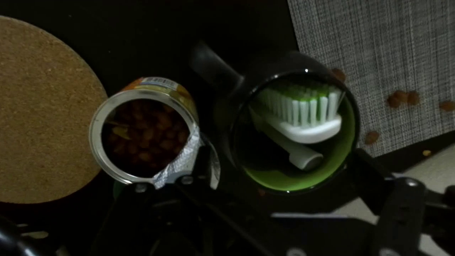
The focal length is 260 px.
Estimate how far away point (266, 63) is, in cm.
17.5
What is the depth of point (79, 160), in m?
0.27
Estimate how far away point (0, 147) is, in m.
0.25
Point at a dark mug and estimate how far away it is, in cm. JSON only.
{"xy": [256, 155], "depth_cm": 20.6}
